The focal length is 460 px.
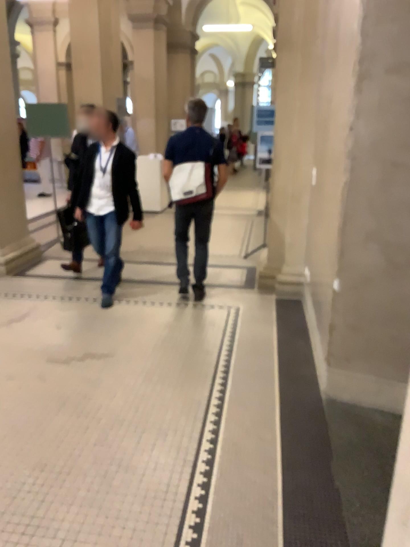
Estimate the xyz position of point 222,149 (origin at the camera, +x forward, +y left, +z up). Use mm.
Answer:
(4090, -144, 1085)

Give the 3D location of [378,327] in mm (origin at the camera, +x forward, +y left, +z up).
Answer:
(2570, -960, -307)

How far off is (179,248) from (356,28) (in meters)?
2.51

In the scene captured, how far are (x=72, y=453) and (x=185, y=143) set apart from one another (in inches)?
103

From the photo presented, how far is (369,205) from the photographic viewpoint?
7.95ft

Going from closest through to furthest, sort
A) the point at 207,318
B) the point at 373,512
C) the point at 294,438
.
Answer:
1. the point at 373,512
2. the point at 294,438
3. the point at 207,318

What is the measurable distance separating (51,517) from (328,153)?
304cm

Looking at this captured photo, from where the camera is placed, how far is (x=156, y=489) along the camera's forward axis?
6.78 ft

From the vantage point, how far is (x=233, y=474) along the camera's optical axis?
216 centimetres

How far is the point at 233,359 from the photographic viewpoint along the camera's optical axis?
10.7 ft

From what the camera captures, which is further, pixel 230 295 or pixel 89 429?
pixel 230 295

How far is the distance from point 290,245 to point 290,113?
1.23 metres

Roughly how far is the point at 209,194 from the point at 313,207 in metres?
0.92

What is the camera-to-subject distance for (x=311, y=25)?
3.71 meters

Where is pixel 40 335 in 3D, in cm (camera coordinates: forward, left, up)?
(360, 129, -50)

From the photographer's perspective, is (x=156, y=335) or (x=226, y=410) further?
(x=156, y=335)

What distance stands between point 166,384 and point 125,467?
0.77 meters

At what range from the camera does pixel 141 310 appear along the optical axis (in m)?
4.12

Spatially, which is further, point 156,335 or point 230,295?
point 230,295

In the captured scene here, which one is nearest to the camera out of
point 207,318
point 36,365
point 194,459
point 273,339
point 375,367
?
point 194,459

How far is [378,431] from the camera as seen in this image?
2.46m

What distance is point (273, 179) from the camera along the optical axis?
4.57m

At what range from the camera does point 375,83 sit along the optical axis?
7.40 ft
